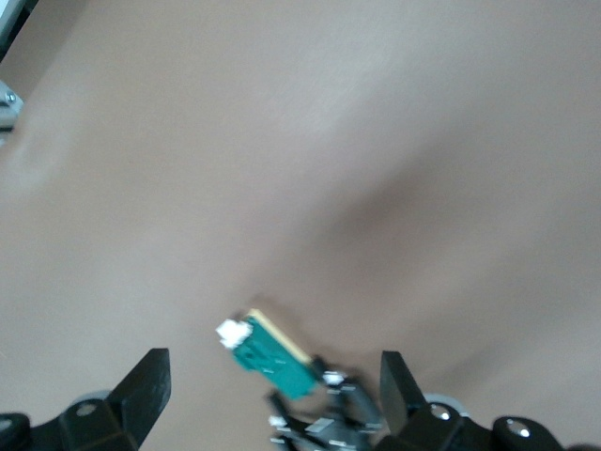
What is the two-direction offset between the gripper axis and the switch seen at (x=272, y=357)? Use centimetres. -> Move 2.3 cm left and 12.7 cm down.
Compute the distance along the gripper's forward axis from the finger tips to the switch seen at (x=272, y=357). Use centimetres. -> 25.8 cm.
